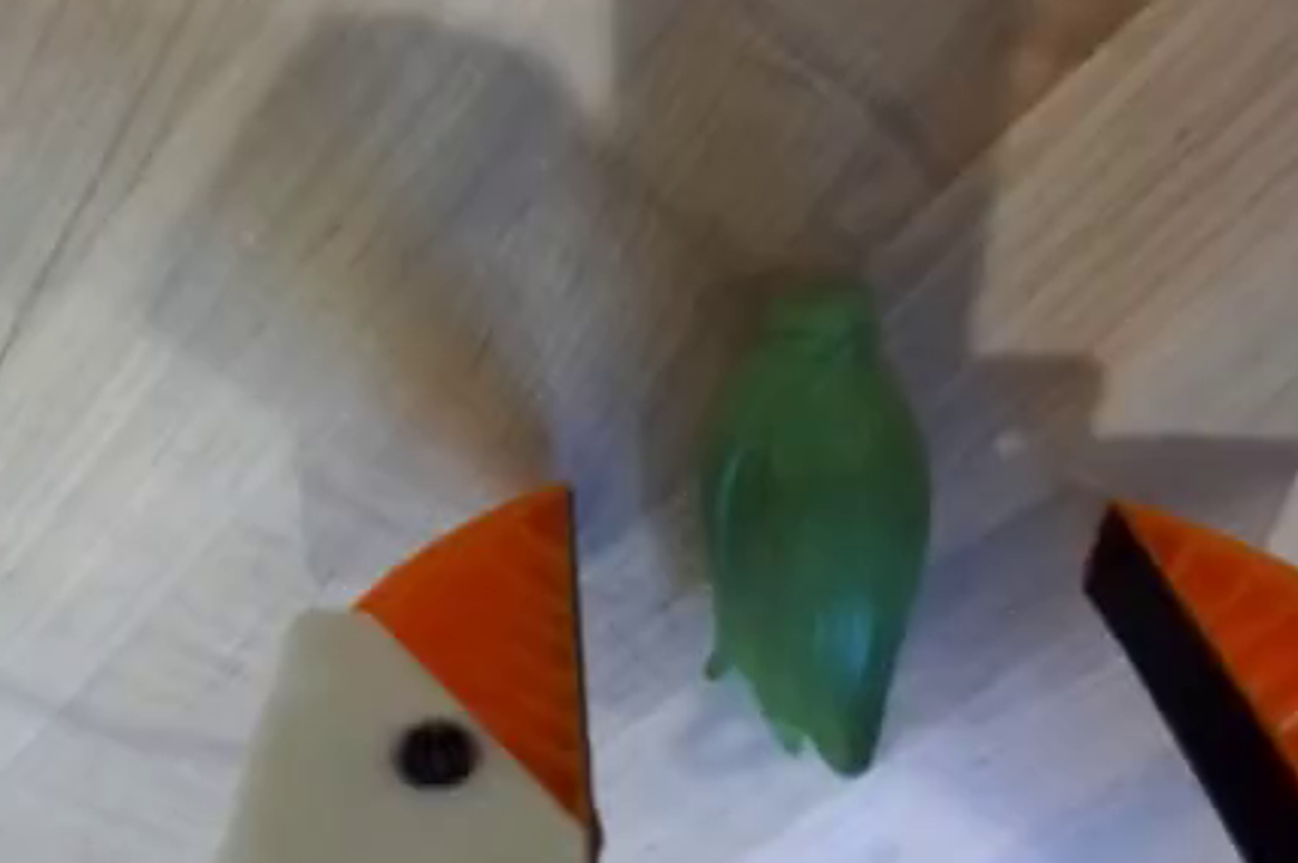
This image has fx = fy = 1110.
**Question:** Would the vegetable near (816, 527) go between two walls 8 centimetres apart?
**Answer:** yes

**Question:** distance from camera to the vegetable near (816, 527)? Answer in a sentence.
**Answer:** From where the picture was taken, the vegetable near (816, 527) is about 18 centimetres away.

